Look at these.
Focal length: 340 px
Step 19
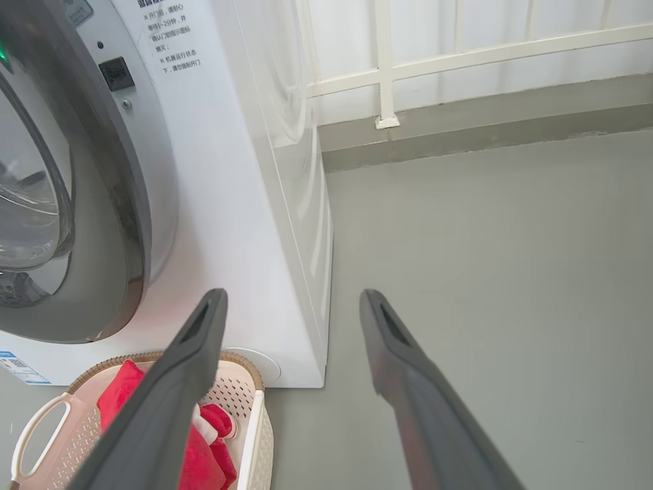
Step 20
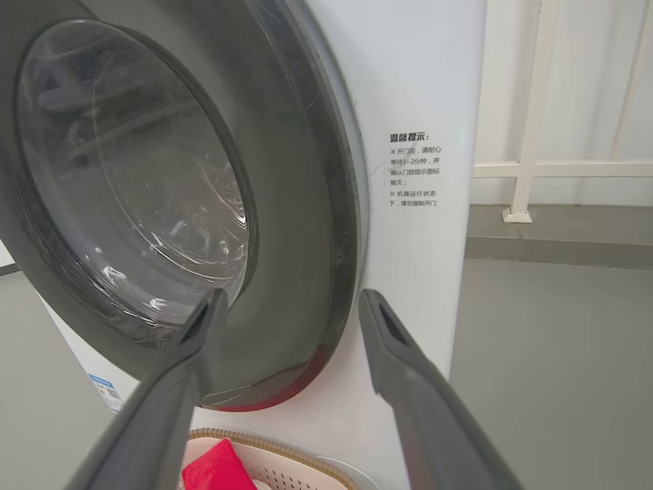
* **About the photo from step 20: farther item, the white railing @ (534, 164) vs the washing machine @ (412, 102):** The white railing.
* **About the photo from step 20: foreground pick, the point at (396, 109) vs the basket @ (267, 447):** The point at (396, 109).
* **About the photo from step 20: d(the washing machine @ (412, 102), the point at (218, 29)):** 119 mm.
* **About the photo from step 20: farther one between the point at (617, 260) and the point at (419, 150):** The point at (617, 260).
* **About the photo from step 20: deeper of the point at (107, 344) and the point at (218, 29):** The point at (107, 344).
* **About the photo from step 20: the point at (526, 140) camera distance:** 933 mm.
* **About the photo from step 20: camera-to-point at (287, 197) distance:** 213 mm.
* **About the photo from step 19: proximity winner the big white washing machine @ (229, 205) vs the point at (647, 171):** The big white washing machine @ (229, 205).
